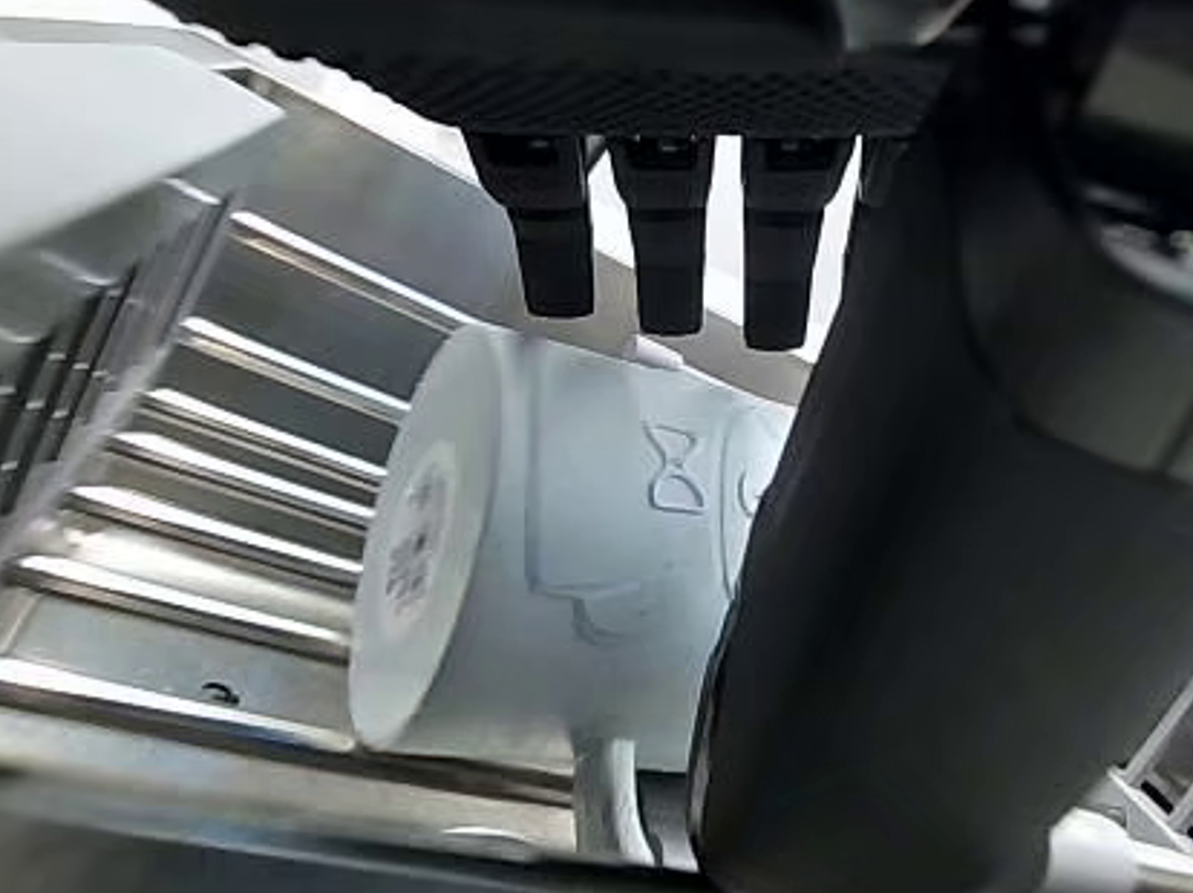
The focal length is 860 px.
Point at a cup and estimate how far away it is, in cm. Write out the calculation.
Pixel: (534, 586)
Edge pixels: (491, 760), (614, 358)
Size in pixels = √((614 - 491)² + (760 - 358)²) = 420 px
Actual size ≈ 5.2 cm
Depth = focal length × actual size / size in pixels = 860 × 5.2 / 420 = 10.6 cm
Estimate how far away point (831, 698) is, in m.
0.064
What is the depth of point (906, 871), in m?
0.070
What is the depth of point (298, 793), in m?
0.142
